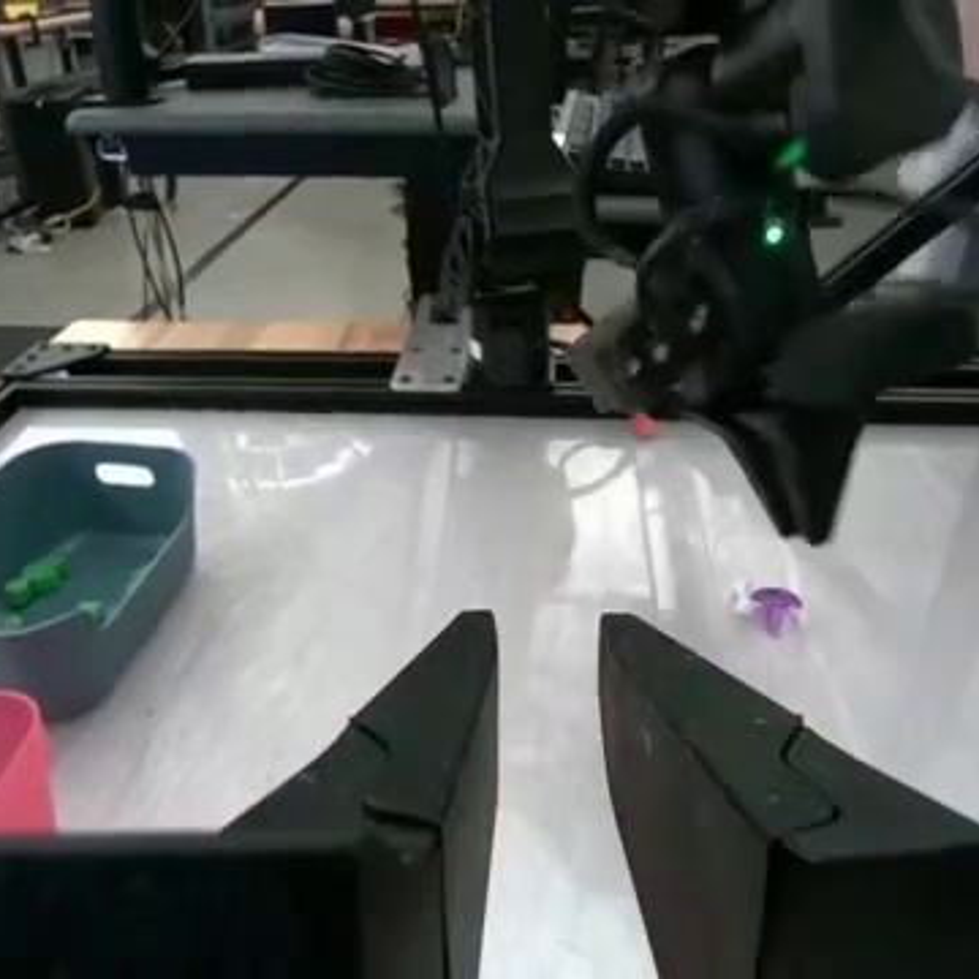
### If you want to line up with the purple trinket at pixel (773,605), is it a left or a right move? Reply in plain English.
Relative to the gripper, the purple trinket at pixel (773,605) is on the right.

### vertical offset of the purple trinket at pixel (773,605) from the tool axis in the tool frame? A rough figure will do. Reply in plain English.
The gripper's vertical error to the purple trinket at pixel (773,605), expressed in its own frame, is 0.14 m down.

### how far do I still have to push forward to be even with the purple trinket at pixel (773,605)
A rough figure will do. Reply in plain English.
The remaining forward travel before the fingers are even with the purple trinket at pixel (773,605) is 0.30 m.

